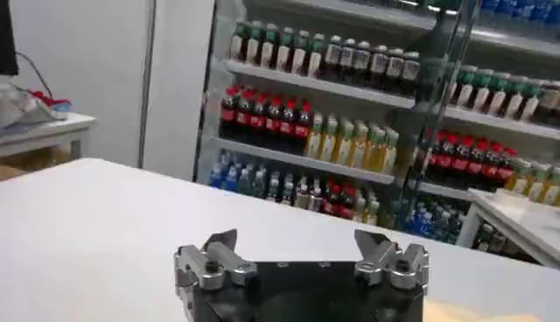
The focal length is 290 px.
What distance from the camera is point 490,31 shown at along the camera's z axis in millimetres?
1260

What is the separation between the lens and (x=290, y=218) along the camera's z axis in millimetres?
590

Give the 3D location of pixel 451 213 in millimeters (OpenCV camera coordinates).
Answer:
(832, 240, 1403)

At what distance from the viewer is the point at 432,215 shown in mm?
1432

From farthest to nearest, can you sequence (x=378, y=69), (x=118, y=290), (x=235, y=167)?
1. (x=235, y=167)
2. (x=378, y=69)
3. (x=118, y=290)

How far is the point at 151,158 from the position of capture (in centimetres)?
206.9

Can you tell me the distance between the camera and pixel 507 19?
1249 millimetres

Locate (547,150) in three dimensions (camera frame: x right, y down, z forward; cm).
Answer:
(147.9, -8.2, 159.2)

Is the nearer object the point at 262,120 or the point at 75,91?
the point at 262,120

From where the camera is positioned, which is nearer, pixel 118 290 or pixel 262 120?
pixel 118 290

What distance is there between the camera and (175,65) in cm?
189.9

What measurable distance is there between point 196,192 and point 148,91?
1.611m

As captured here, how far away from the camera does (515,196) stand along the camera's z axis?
104.6 centimetres

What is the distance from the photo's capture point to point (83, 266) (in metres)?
0.351

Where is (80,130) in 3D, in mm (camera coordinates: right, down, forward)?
(-685, -117, 982)

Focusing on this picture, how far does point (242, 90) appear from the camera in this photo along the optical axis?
1439 millimetres

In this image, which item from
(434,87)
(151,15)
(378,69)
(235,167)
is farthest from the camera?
(151,15)

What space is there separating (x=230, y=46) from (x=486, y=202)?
123.5 centimetres

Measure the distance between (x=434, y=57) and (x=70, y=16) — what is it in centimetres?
218.8

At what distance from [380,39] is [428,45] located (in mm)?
293

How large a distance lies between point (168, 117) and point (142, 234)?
170.6cm

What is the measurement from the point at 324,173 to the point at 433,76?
69.3cm
